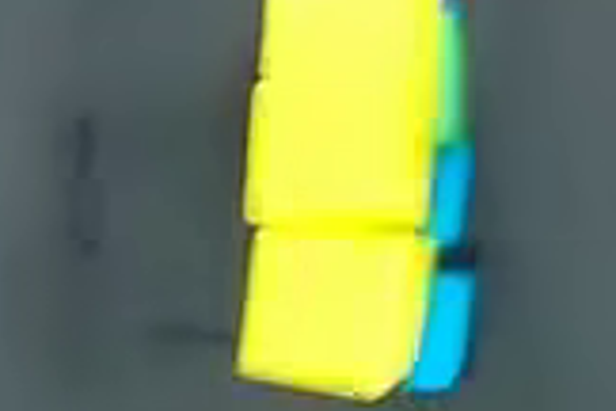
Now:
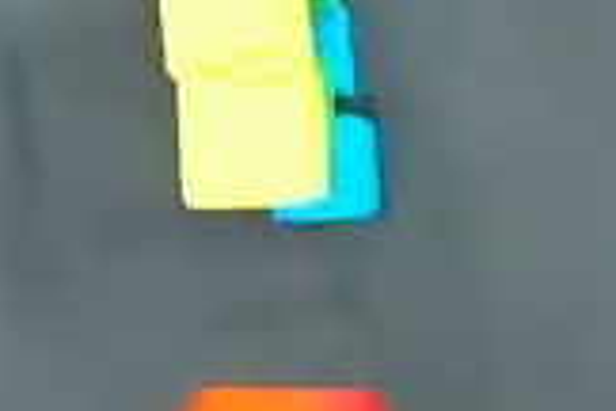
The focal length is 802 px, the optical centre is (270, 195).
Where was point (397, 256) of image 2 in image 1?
out of view
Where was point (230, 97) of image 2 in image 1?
[320, 254]
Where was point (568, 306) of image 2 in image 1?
out of view
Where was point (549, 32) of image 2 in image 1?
out of view
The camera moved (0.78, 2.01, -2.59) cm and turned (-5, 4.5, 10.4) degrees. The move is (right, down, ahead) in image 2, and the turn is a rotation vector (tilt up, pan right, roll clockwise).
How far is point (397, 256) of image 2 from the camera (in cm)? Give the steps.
Same point in image 1: out of view, so can't triangulate
Depth ≈ 26.8 cm
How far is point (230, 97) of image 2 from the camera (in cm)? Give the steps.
Same point in image 1: (320, 254)
Lens distortion: small
Corrected for the turn = (320, 254) rotated by (5, -4.5, -10.4) degrees = (261, 180)
Parallax in y = 180 - 97 = 83 px
Pixels from centre = 180 - 195 = -15 px
Depth = (focal length × move down - pixels from centre × move ahead) / parallax = (802 × 2.01 - (-15) × (-2.59)) / 83 = (1612.02 - 38.85) / 83 = 1573.17 / 83 = 19.0 cm
